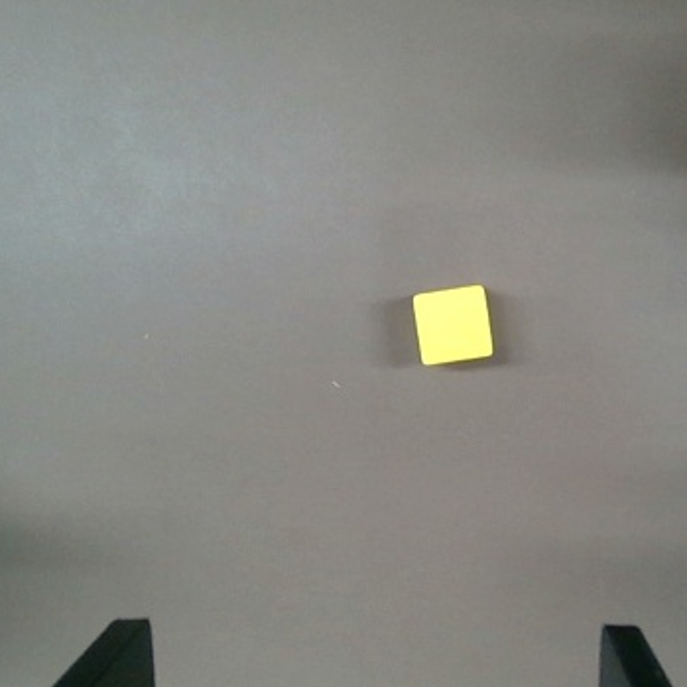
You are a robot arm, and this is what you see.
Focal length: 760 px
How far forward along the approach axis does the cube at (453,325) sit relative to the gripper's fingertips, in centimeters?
37.1 cm
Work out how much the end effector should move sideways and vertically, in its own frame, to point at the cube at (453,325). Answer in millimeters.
Right 28 mm, then up 46 mm
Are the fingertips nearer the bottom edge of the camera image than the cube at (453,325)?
Yes
